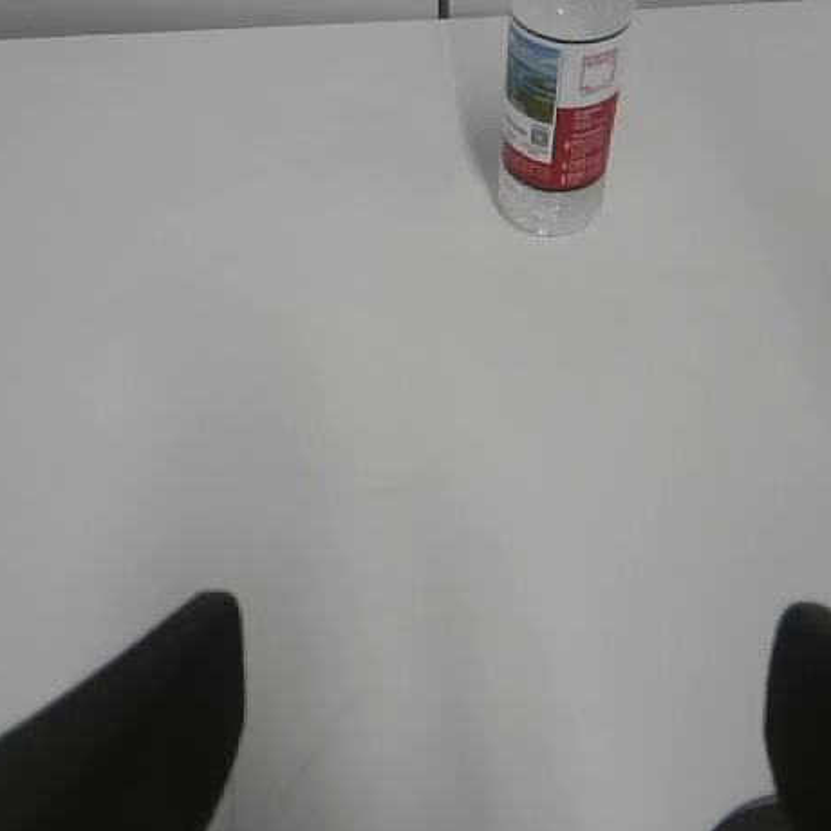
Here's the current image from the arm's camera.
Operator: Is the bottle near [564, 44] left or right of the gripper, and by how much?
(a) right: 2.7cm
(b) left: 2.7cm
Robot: a
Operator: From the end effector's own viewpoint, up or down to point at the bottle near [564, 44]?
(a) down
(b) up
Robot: b
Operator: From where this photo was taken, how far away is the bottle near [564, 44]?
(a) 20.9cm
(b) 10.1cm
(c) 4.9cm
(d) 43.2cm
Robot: d
